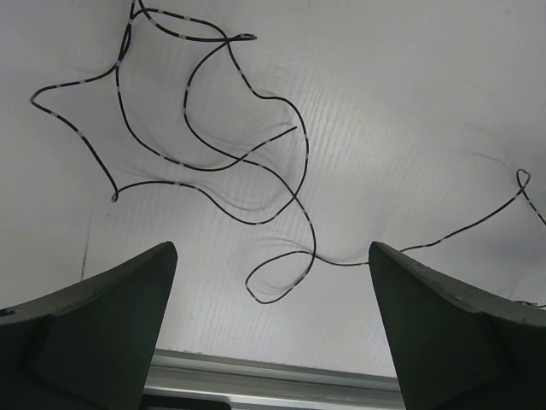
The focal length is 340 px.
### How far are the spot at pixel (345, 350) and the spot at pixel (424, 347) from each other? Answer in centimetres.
About 22.5 centimetres.

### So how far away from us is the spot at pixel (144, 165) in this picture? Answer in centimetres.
About 21.1 centimetres.

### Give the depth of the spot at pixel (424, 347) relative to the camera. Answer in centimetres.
About 9.3 centimetres.

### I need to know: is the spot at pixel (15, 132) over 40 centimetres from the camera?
Nope.

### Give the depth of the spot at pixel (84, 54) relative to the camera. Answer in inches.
About 7.2 inches.

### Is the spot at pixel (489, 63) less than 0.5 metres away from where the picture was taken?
Yep.

